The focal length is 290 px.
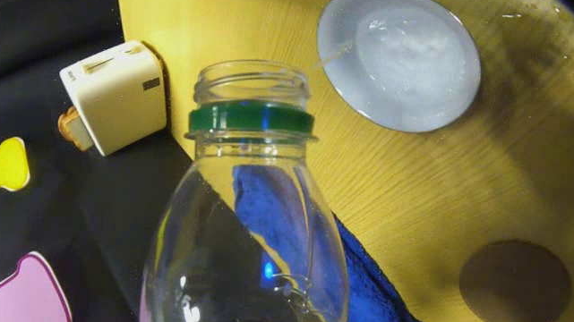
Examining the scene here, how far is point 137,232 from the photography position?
1.210 feet

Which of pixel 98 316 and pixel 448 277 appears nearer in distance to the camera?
pixel 448 277

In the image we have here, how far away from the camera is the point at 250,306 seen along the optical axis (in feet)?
0.186

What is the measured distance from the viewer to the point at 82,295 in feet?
0.917

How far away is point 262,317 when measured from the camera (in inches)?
2.22

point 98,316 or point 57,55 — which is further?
point 57,55

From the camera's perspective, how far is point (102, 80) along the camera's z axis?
319mm

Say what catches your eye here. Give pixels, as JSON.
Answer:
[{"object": "water bottle", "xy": [244, 277]}, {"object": "teacup", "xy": [398, 56]}, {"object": "coaster", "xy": [514, 284]}, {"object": "worktop", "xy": [535, 169]}]

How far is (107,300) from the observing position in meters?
0.289

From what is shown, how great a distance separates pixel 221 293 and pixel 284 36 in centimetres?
19.6

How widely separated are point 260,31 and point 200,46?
10.6cm

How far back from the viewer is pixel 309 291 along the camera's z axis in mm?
62

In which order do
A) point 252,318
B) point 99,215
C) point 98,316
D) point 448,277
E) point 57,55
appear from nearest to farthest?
point 252,318
point 448,277
point 98,316
point 99,215
point 57,55

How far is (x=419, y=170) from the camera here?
156mm

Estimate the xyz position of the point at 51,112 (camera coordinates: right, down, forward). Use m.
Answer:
(-0.459, -0.151, 0.437)

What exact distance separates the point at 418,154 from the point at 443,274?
92 mm

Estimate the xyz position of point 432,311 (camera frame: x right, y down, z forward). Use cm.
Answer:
(12.0, 11.9, 17.2)

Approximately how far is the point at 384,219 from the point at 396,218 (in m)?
0.011
